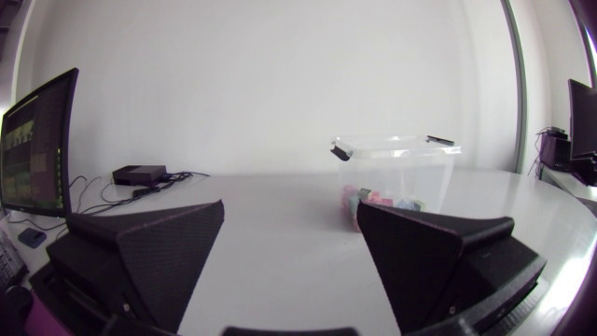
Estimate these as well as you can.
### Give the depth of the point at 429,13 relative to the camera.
66.9 cm

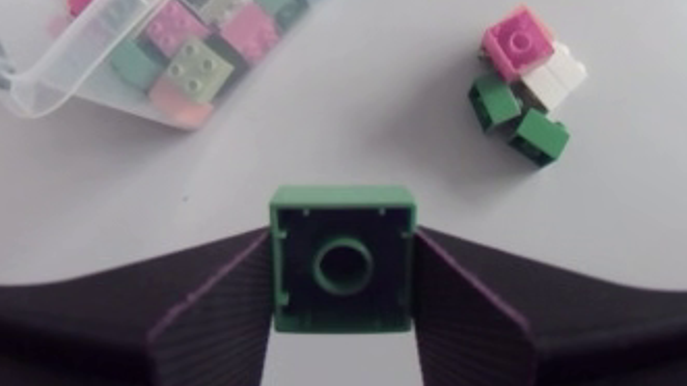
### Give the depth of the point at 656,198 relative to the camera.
28.1 cm

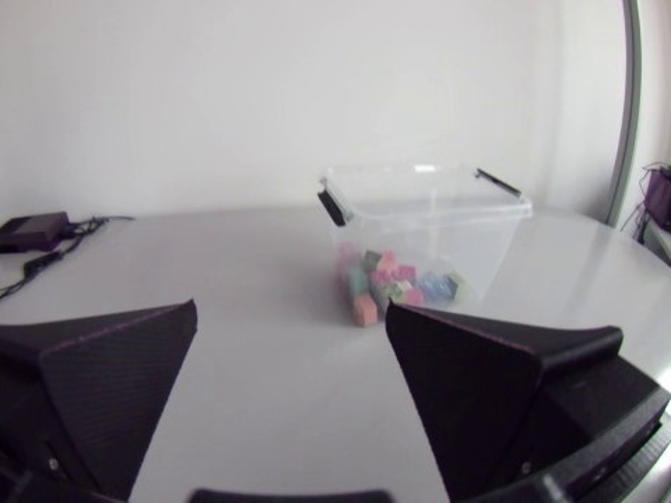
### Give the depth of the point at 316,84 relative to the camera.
63.8 cm

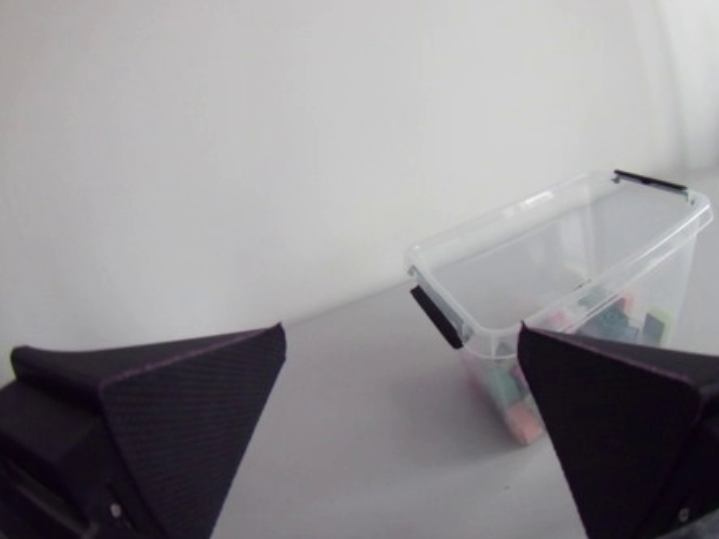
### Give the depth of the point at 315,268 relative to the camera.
66.4 cm

